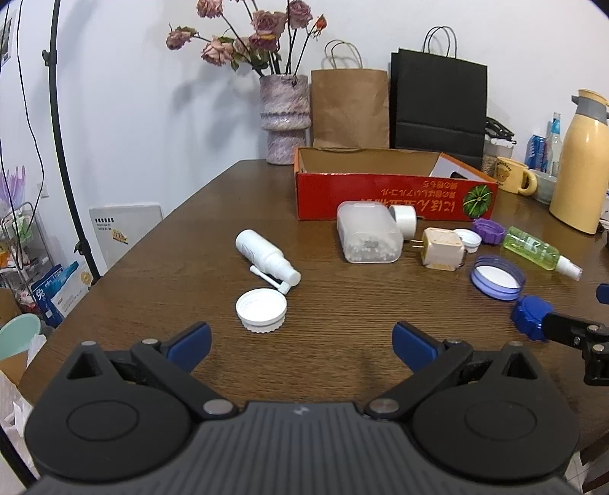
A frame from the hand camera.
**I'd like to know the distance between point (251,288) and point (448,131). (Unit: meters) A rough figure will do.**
0.65

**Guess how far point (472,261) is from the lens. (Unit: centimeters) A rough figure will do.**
31

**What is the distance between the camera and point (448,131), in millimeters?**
617

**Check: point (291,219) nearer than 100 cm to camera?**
yes

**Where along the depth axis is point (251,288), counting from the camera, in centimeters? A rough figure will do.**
27

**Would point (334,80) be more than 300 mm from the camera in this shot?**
yes

